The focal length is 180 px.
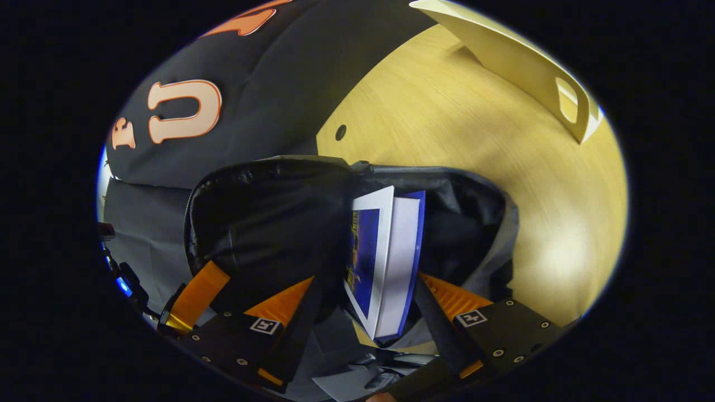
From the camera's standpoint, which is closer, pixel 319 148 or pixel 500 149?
pixel 500 149

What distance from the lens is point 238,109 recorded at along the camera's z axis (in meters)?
0.374

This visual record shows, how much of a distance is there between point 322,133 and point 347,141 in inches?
8.14

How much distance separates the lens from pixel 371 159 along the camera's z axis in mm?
392

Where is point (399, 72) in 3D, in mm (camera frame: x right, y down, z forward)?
(97, -370, 314)

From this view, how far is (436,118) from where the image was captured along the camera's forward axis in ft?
0.831

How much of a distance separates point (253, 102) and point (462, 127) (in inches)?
21.34

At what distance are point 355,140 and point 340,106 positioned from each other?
0.679 feet

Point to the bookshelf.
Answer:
(519, 61)

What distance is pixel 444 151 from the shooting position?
0.813 feet

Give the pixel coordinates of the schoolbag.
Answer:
(268,211)

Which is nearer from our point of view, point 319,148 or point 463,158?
point 463,158

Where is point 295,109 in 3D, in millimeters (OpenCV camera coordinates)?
(-208, -355, 478)

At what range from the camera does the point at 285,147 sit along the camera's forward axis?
0.640 metres

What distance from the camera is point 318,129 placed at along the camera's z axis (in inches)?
24.16

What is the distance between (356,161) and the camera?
0.438 m

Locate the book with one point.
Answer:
[386, 262]

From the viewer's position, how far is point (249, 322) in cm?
5.9

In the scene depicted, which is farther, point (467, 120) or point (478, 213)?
point (467, 120)

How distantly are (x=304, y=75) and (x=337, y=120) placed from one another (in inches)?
8.48
